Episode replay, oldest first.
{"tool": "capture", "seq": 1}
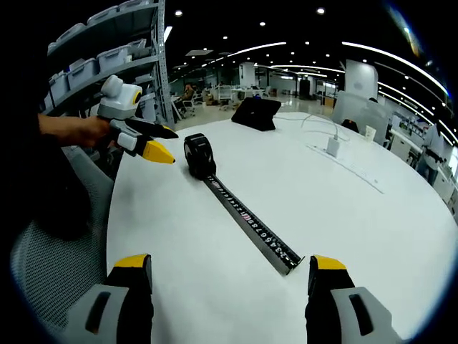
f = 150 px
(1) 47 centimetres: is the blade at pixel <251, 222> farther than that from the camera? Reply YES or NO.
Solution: NO.
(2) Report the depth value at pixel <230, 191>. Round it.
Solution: ~27 centimetres.
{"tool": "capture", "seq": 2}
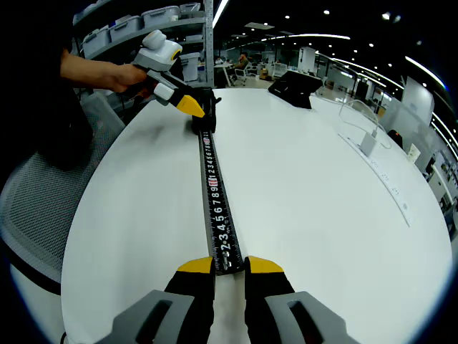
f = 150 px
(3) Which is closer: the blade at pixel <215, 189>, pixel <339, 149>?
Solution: The blade at pixel <215, 189>.
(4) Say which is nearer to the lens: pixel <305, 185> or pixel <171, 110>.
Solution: Pixel <305, 185>.
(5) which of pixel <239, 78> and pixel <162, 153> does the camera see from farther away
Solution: Pixel <239, 78>.
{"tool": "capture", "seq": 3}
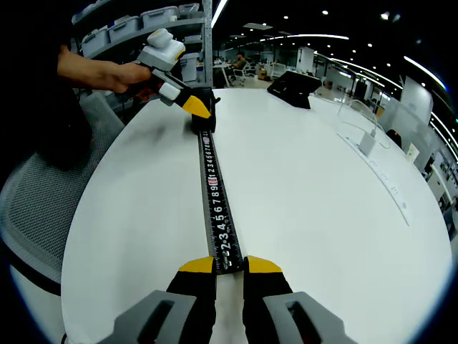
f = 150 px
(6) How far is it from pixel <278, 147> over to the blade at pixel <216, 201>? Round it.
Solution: ~16 centimetres.
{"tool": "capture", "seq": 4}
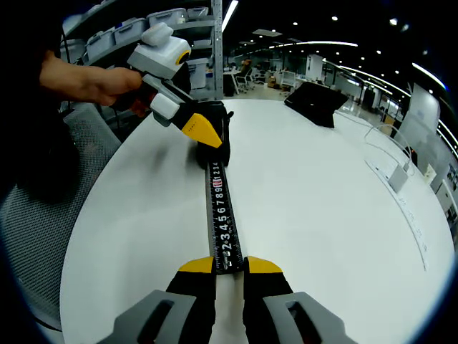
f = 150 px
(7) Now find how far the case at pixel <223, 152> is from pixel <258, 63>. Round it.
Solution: ~577 centimetres.
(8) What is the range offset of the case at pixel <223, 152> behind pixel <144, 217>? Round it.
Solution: ~4 centimetres.
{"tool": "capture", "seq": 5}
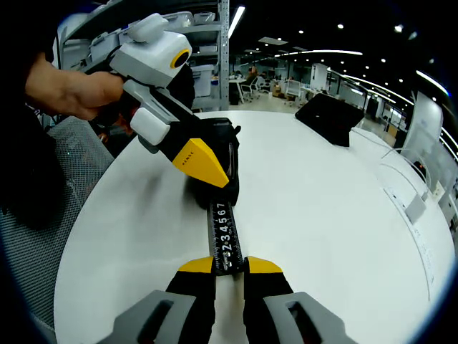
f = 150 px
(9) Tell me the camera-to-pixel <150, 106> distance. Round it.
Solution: ~10 centimetres.
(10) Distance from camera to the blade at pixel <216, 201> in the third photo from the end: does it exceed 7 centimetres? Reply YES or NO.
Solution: YES.
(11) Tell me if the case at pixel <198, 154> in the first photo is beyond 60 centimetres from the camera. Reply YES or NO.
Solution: NO.
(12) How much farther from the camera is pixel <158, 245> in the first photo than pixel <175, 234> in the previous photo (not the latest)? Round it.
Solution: 5 centimetres.
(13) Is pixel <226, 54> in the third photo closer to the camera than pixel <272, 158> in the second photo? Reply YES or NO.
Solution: NO.
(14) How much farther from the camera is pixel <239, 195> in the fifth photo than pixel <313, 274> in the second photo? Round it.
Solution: 8 centimetres.
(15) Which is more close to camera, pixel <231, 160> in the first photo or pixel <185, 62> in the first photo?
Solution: Pixel <231, 160> in the first photo.
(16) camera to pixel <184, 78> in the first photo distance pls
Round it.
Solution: ~456 centimetres.
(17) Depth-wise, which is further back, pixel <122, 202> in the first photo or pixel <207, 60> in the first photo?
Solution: Pixel <207, 60> in the first photo.
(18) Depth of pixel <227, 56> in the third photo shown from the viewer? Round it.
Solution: ~388 centimetres.
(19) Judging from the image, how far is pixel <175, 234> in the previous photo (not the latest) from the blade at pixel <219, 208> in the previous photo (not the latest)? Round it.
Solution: ~6 centimetres.
